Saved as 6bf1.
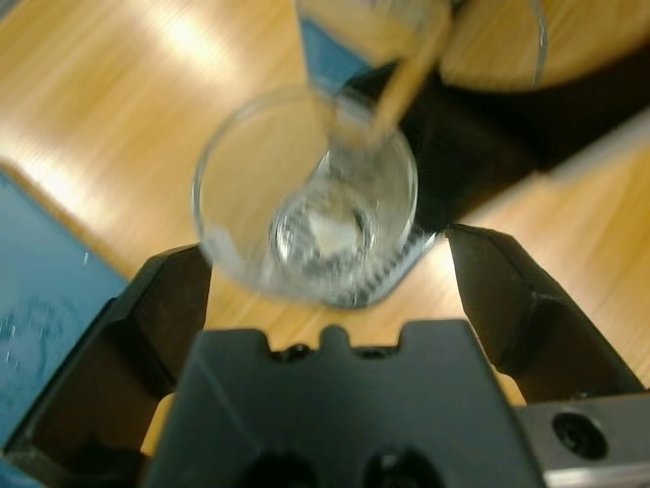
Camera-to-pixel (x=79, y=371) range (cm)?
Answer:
I'd say 6.0cm.
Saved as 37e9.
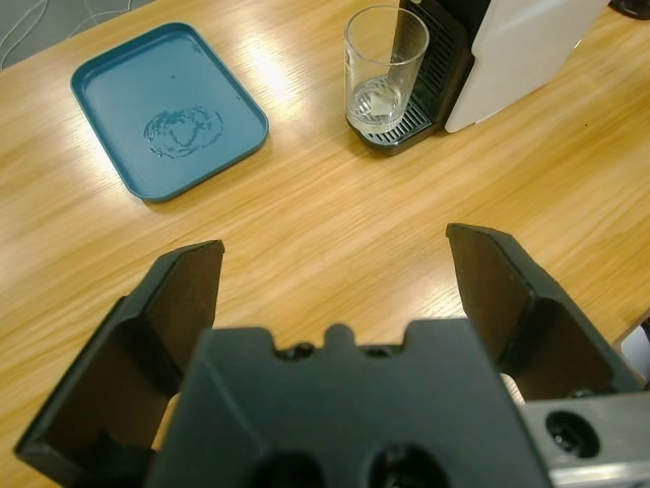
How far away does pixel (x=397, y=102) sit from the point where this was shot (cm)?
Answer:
It's roughly 29.3cm from the lens.
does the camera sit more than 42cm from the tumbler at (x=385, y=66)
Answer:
nope
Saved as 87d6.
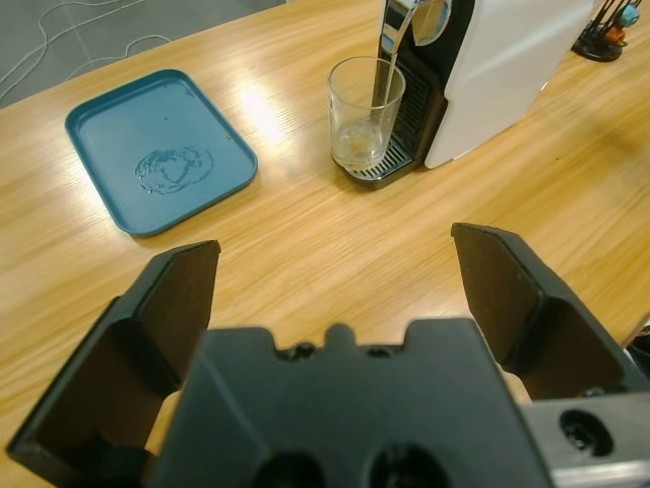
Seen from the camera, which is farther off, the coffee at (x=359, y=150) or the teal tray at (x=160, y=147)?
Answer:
It's the teal tray.
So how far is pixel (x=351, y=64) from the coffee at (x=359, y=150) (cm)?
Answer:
Best guess: 7.9cm.
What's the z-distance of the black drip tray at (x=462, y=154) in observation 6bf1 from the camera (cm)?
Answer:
It's 9.2cm away.
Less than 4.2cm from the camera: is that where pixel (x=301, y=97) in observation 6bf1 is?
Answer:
nope
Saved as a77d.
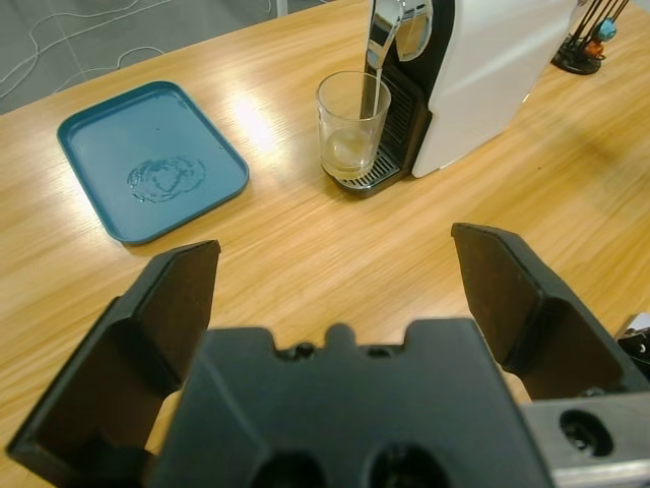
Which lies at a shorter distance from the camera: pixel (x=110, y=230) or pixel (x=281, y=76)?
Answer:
Looks like pixel (x=110, y=230).
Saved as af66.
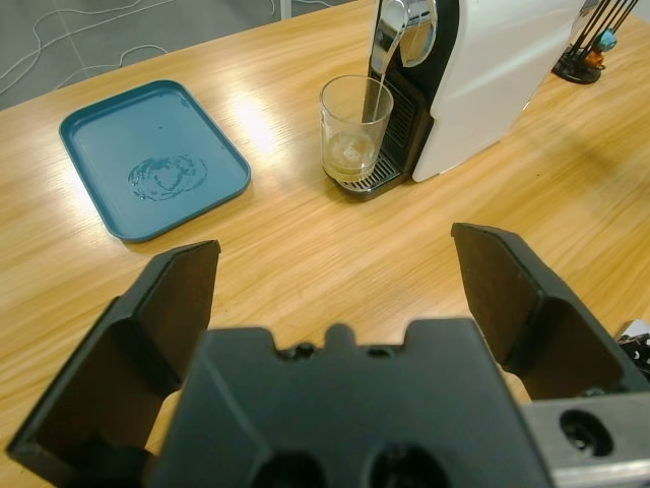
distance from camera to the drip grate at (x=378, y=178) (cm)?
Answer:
Its depth is about 36.4cm.
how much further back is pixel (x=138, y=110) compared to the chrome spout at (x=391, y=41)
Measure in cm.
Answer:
Pixel (x=138, y=110) is 17.0cm farther back.
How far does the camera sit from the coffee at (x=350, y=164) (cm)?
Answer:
Its depth is about 33.4cm.
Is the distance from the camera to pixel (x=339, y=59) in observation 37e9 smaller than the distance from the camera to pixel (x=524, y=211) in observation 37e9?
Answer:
nope
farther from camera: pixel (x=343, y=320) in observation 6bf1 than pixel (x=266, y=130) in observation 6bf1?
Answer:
yep
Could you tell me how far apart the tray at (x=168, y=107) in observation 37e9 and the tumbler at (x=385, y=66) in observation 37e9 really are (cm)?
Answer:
Somewhere around 26.9cm.
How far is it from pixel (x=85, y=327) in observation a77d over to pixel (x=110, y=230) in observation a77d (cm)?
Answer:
Roughly 10.5cm.
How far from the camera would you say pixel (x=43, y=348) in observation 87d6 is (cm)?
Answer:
27.8cm.
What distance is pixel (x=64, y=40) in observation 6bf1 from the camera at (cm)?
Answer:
Looks like 23.5cm.
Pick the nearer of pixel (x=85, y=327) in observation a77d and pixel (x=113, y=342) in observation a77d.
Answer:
Should be pixel (x=113, y=342) in observation a77d.
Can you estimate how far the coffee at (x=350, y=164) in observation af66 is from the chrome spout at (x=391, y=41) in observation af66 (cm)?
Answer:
My estimate is 11.7cm.
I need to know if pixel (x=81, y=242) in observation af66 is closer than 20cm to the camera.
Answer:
nope
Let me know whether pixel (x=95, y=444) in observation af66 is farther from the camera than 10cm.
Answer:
nope
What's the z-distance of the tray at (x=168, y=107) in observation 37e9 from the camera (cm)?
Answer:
About 36.3cm.
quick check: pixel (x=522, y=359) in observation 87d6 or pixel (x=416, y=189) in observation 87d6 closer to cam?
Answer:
Pixel (x=522, y=359) in observation 87d6, I think.
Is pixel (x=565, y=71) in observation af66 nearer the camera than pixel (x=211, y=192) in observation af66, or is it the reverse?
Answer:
I'd say pixel (x=211, y=192) in observation af66.
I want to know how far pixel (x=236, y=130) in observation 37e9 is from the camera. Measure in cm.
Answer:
Roughly 35.4cm from the viewpoint.
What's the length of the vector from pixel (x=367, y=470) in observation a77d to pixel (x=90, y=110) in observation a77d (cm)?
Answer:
Just about 54.2cm.
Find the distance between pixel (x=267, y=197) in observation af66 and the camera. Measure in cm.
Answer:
Depth: 36.9cm.
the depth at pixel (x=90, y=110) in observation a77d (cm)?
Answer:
Close to 40.0cm.
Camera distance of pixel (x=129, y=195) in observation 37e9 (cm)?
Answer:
Estimated at 32.8cm.
